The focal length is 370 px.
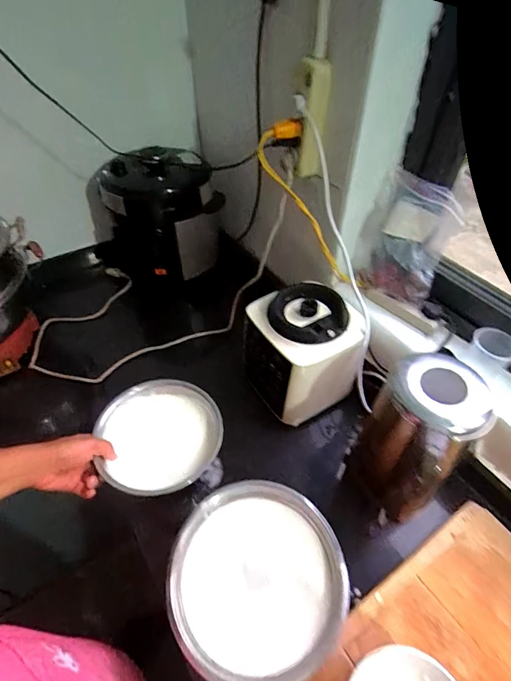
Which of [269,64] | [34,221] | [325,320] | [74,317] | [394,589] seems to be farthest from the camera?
[34,221]

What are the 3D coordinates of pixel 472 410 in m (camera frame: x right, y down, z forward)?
(0.278, 0.089, 0.472)

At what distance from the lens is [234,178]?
84.9 centimetres

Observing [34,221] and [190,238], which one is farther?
[34,221]

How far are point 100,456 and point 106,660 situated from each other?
0.885 feet

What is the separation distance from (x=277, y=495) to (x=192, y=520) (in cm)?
13.5

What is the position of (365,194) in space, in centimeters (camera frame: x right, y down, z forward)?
(20.0, -26.6, 66.8)

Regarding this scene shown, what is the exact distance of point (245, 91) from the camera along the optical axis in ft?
3.44

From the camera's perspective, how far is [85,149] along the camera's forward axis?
2.605ft

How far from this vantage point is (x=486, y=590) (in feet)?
1.68

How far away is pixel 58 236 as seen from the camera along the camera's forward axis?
1.14 meters

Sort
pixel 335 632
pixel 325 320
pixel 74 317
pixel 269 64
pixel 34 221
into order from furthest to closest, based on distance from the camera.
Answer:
pixel 34 221, pixel 74 317, pixel 269 64, pixel 325 320, pixel 335 632

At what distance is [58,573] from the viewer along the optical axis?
1130mm

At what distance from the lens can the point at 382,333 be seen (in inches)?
27.37

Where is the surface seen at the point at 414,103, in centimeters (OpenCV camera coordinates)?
(24.6, -36.7, 57.0)

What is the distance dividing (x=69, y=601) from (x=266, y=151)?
136.0 centimetres

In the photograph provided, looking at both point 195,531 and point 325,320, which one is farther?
point 325,320

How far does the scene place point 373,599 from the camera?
507 mm

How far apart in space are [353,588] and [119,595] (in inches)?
37.46

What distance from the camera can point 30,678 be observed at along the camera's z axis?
0.961ft

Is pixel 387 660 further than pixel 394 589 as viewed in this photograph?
No

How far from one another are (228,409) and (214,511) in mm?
296

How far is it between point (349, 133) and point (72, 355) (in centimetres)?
85.6
